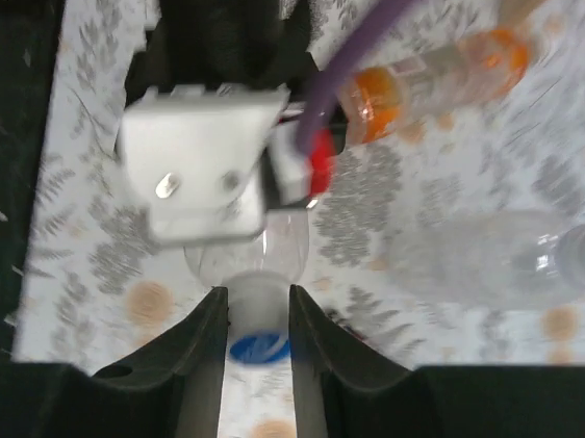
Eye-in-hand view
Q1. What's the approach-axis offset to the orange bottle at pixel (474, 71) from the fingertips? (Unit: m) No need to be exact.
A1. 0.26

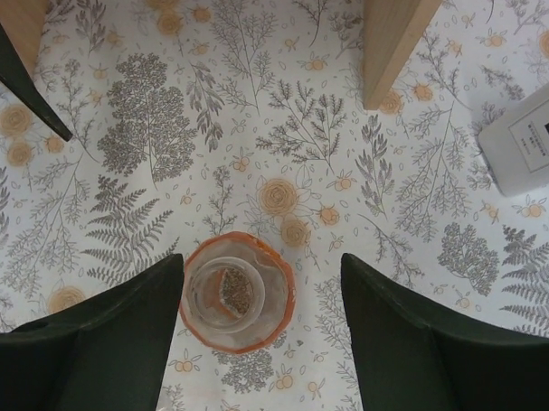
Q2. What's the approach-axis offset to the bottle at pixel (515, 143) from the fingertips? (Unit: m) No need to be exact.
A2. 0.18

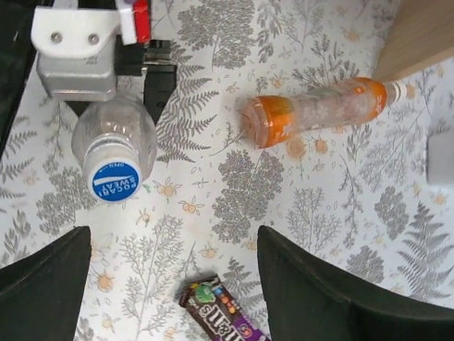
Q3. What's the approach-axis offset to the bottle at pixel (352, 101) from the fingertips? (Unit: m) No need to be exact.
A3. 0.28

